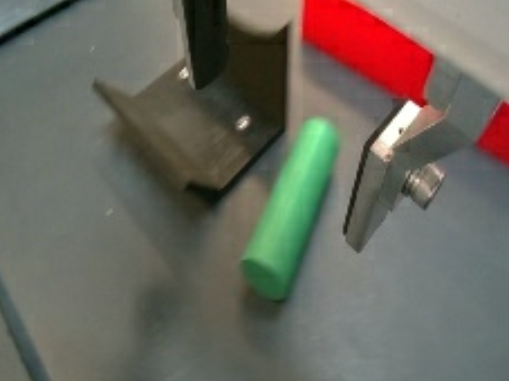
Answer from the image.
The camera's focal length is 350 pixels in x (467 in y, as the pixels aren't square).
> Find the true width of the peg. I need it in centimeters. Leave out the unit.
3.3
> i need the depth for the peg
I need it in centimeters. Leave out the unit.
22.4
